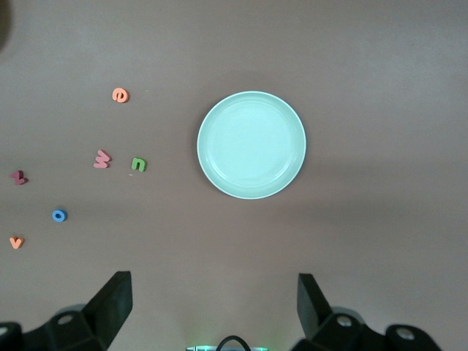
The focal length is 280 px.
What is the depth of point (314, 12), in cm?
48.1
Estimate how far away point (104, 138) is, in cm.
53.3
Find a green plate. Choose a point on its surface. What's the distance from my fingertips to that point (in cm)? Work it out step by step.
Where the fingertips would meet: at (217, 279), depth ≈ 16.4 cm
Green plate: at (251, 144), depth ≈ 53.4 cm
Forward = object depth − fingertip depth = 53.4 − 16.4 = 37.0 cm
Right of the fingertips ≈ 4.0 cm
Down from the fingertips ≈ -12.0 cm
Total distance = √(forward² + right² + down²) = √(37.0² + 4.0² + (-12.0)²) = 39.1 cm
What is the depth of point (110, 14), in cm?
47.7
